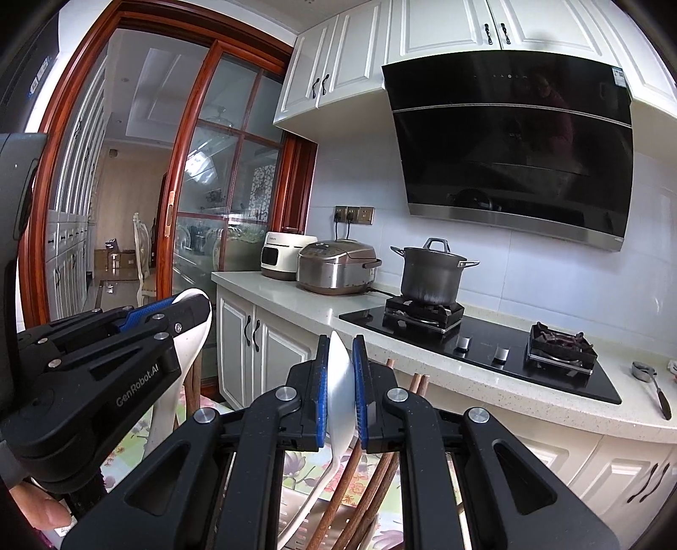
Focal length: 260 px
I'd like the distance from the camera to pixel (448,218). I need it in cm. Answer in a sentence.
From the look of it, pixel (448,218) is 94.8 centimetres from the camera.
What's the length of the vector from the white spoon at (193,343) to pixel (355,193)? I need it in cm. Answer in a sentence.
As the crow flies, the white spoon at (193,343) to pixel (355,193) is 131.4 centimetres.
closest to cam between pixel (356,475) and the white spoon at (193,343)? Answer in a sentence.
Comparing how far pixel (356,475) and the white spoon at (193,343) are from the camera, the nearer is the white spoon at (193,343).
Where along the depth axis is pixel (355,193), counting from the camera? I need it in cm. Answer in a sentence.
Relative to the camera, pixel (355,193) sits at a depth of 134.4 centimetres.
